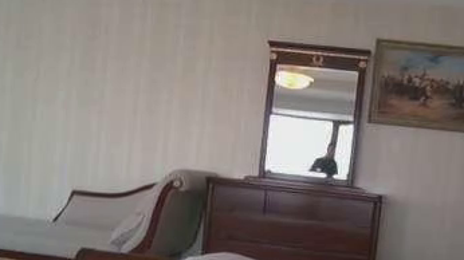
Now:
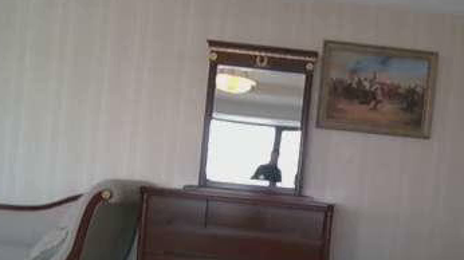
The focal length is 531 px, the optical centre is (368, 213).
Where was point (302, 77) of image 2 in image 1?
[355, 74]
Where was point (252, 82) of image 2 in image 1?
[311, 79]
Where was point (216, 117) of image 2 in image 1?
[278, 112]
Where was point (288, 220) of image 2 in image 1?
[340, 209]
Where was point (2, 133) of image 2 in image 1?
[88, 128]
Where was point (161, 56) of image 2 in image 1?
[226, 57]
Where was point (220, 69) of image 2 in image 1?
[280, 67]
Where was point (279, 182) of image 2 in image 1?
[335, 174]
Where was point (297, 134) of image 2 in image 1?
[351, 129]
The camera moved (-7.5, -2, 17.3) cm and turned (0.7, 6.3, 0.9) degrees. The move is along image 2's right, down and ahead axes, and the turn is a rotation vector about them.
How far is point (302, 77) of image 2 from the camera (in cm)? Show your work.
In image 1: (355, 74)
Lens distortion: small
Without the rotation = (355, 74) rotated by (-0.7, -6.3, -0.9) degrees = (294, 80)
Parallax in x = 294 − 302 = -8 px, too small to triangulate
Depth by eye ≈ 350.9 cm
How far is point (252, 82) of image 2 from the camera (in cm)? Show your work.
In image 1: (311, 79)
Lens distortion: small
Without the rotation = (311, 79) rotated by (-0.7, -6.3, -0.9) degrees = (249, 85)
Parallax in x = 249 − 252 = -3 px, too small to triangulate
Depth by eye ≈ 348.7 cm
